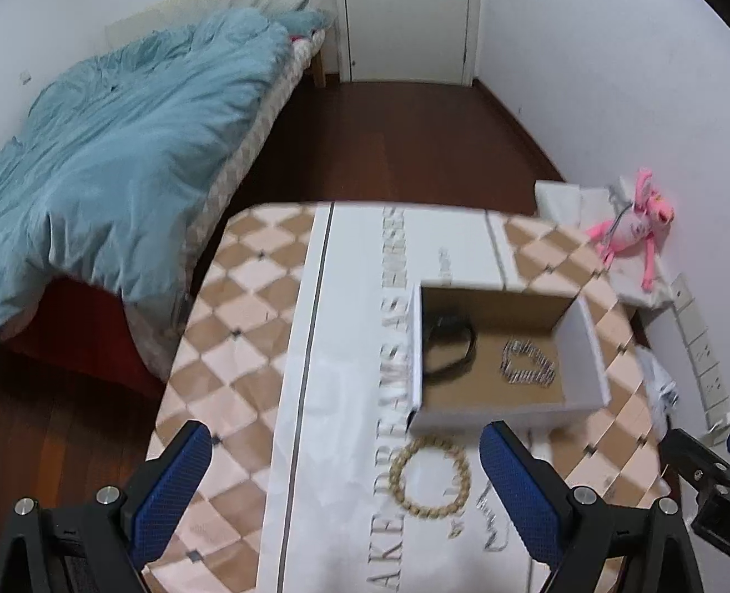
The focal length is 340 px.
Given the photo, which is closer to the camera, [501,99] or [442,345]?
[442,345]

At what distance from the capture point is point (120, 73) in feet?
3.756

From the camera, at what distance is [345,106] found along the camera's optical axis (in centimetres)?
176.3

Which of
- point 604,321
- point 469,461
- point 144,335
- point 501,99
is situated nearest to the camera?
point 469,461

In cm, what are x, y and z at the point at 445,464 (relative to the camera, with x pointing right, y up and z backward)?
(7.5, -14.9, -27.5)

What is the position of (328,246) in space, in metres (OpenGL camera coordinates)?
(-0.046, 0.064, -0.434)

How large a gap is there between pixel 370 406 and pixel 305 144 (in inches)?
56.96

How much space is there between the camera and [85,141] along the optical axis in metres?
0.569

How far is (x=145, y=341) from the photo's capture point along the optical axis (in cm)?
42.1

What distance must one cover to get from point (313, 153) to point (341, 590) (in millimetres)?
1515

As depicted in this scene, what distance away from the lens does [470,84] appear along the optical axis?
204.4 cm

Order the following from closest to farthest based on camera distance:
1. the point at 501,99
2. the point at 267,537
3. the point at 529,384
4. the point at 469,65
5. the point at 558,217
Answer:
the point at 267,537 < the point at 529,384 < the point at 558,217 < the point at 501,99 < the point at 469,65

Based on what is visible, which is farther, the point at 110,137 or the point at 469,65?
the point at 469,65

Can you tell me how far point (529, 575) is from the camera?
203 mm

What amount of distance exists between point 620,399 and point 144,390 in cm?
75.0

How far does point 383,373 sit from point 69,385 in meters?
1.058

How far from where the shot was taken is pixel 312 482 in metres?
0.265

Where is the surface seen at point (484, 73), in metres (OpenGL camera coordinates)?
(0.825, 1.525, -1.851)

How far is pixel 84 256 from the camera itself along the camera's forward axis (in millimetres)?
311

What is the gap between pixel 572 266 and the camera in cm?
41.8

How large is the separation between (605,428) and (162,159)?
63.8 cm

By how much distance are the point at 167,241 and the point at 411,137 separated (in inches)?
55.50
